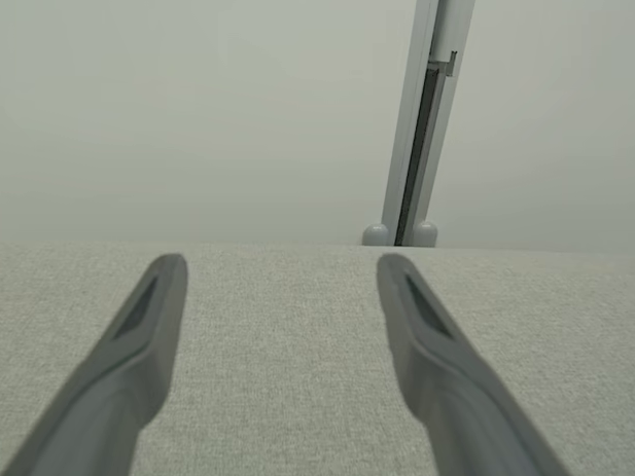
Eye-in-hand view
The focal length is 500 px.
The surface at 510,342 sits 33.6 cm from the camera.
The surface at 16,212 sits 75.6 cm from the camera.
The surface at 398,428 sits 25.8 cm from the camera.
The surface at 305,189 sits 80.3 cm from the camera.
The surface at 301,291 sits 38.1 cm from the camera.
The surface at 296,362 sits 30.1 cm from the camera.
